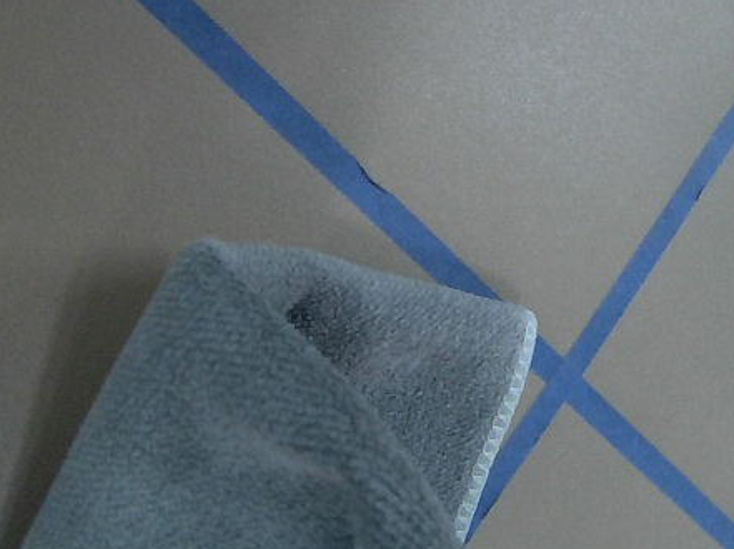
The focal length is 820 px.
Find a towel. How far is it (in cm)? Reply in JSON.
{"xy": [288, 440], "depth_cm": 19.1}
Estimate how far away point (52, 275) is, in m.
0.211
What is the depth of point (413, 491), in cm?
18.2
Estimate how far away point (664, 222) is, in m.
0.300
